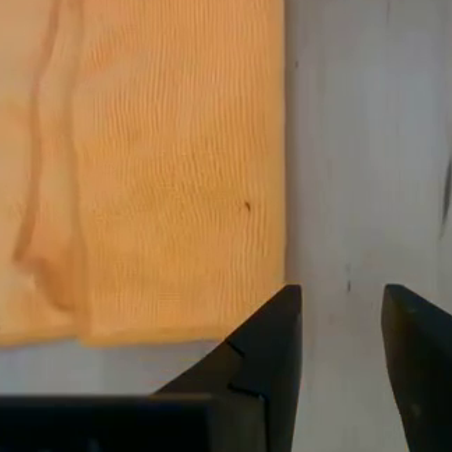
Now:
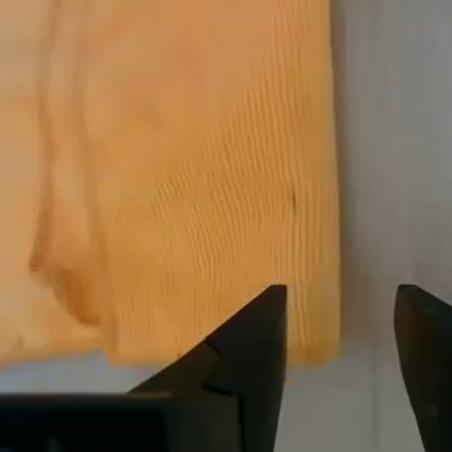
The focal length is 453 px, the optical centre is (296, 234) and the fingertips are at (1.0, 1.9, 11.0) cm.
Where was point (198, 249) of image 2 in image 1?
[167, 246]
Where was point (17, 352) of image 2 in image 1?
out of view
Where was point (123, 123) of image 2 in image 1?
[107, 138]
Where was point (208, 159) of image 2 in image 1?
[179, 171]
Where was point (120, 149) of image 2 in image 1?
[102, 156]
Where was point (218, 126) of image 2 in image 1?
[187, 140]
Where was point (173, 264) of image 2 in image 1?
[144, 259]
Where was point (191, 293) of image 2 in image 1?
[159, 285]
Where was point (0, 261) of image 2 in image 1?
out of view
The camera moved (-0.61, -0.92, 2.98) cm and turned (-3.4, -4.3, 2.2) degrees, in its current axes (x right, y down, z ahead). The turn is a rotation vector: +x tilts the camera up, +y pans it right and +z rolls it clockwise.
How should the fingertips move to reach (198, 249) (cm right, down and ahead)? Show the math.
In image 1: (167, 246)
Lens distortion: small
Corrected for the turn = (167, 246) rotated by (3.4, 4.3, -2.2) degrees = (203, 223)
Disparity in y = 223 - 249 = -26 px
Pixels from centre = 223 - 234 = -11 px
Depth = (focal length * move down - pixels from centre * move ahead) / disparity = (453 * (-0.92) - (-11) * 2.98) / (-26) = (-416.76 - (-32.78)) / (-26) = -383.98 / (-26) = 14.8 cm
Right of the camera = (x - centre x) * depth / focal length = (198 - 296) * 14.8 / 453 = -3.2 cm
Down from the camera = (y - centre y) * depth / focal length = (249 - 234) * 14.8 / 453 = 0.5 cm
From the fingertips = (right, down, depth) - fingertips = (-3.2, 0.5, 14.8) - (1.0, 1.9, 11.0) = (-4.2, -1.4, 3.8) cm
If I closed now, would that point be between the fingertips? no
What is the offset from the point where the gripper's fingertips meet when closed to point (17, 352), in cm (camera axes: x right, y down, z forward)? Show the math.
In image 1: out of view, so can't triangulate
Depth ~ 17.6 cm
Right of the camera ~ -11.0 cm
Down from the camera ~ 4.6 cm
From the fingertips = (right, down, depth) - fingertips = (-11.0, 4.6, 17.6) - (1.0, 1.9, 11.0) = (-12.0, 2.7, 6.6) cm
If I closed now, would that point be between the fingertips? no
